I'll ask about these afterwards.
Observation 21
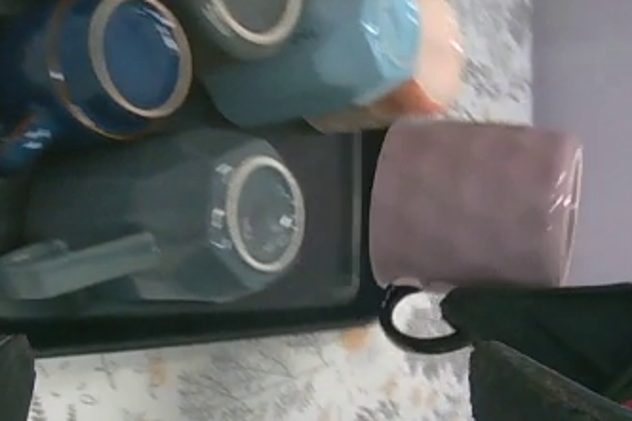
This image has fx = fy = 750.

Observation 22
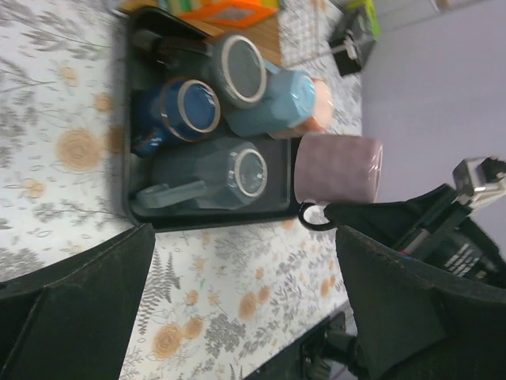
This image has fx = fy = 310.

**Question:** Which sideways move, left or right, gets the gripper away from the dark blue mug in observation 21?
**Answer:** right

